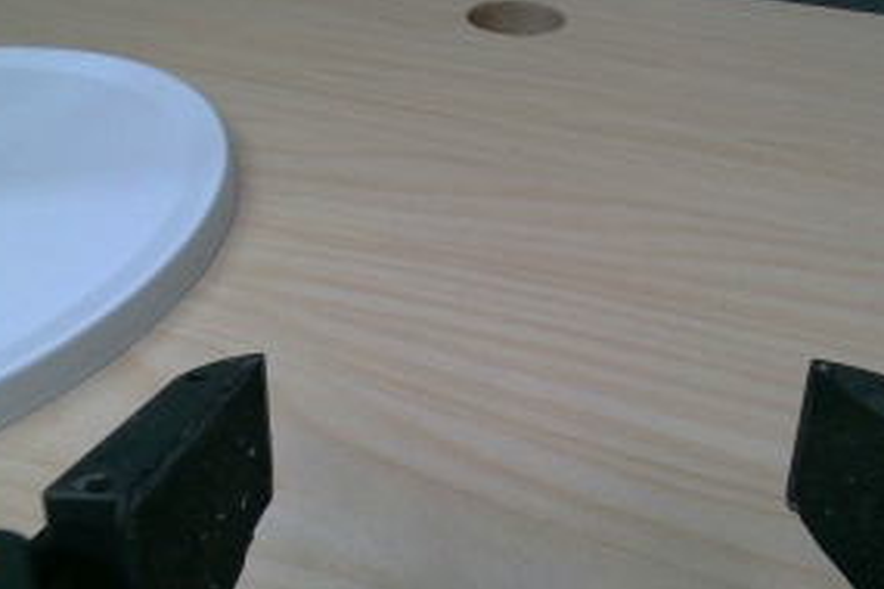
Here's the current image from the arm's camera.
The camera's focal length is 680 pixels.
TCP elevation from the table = 3.7 centimeters
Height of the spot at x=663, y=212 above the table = 0.0 centimeters
